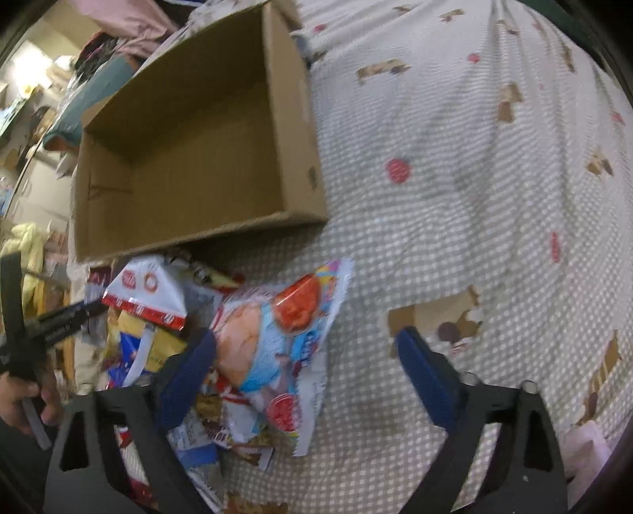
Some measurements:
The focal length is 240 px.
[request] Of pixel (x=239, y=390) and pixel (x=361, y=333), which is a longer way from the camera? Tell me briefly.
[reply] Pixel (x=361, y=333) is further away.
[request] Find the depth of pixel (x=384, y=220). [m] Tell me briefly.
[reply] Approximately 0.176 metres.
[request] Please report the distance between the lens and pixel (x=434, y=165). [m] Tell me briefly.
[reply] I'd say 0.174 metres.
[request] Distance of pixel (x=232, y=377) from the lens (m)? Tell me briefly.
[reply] 0.116 metres.
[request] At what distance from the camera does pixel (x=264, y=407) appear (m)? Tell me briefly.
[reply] Somewhere near 0.112 metres.
